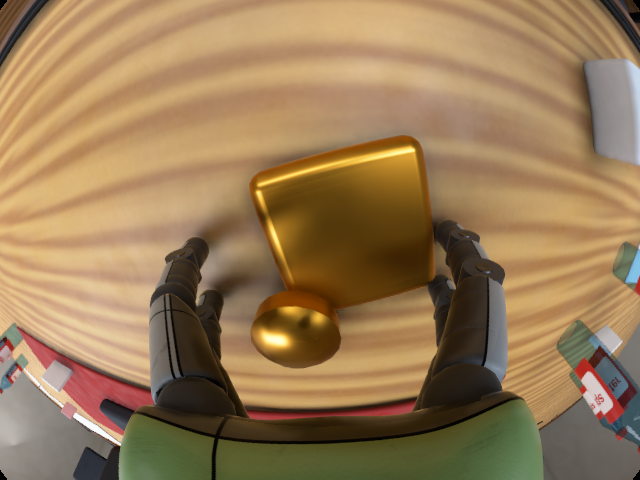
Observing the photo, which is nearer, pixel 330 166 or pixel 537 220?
pixel 330 166

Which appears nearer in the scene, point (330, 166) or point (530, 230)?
point (330, 166)

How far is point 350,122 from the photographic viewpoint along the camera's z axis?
11.1cm

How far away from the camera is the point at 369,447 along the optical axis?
2.3 centimetres

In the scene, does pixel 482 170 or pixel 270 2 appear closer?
pixel 270 2

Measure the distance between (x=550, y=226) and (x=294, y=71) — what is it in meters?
0.22

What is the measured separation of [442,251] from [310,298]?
0.292 ft

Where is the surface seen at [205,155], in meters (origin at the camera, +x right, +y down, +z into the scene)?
(-0.063, -0.047, 0.115)

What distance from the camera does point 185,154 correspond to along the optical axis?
114 mm

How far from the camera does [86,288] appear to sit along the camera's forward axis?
15.4 centimetres

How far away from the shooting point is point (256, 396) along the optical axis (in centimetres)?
20.4

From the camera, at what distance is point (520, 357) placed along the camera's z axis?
0.20m

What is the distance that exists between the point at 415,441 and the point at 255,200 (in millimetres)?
108

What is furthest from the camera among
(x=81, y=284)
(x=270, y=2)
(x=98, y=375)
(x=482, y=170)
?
(x=98, y=375)

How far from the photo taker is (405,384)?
19.8 centimetres

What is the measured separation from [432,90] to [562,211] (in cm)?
16.1

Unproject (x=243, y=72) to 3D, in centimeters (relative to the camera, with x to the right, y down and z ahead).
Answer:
(-4.0, -8.8, 9.8)

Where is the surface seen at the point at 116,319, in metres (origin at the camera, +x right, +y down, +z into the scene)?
(-0.205, 0.080, 0.168)

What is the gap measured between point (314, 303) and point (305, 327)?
0.046 feet

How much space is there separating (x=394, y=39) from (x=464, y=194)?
99 mm

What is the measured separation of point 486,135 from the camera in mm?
110

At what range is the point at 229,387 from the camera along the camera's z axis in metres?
0.08

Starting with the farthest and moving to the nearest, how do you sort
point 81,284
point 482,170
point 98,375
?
1. point 98,375
2. point 81,284
3. point 482,170
